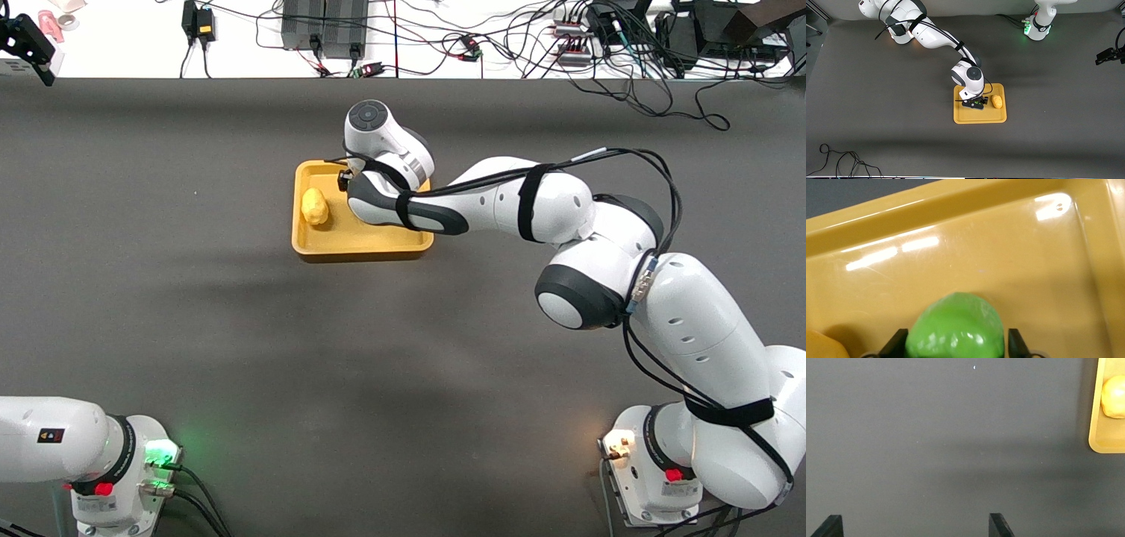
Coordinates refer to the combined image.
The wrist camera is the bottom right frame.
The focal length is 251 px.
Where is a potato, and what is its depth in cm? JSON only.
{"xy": [1118, 396], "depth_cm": 52.3}
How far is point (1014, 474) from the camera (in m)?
0.62
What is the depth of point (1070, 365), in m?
0.55
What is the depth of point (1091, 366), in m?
0.55
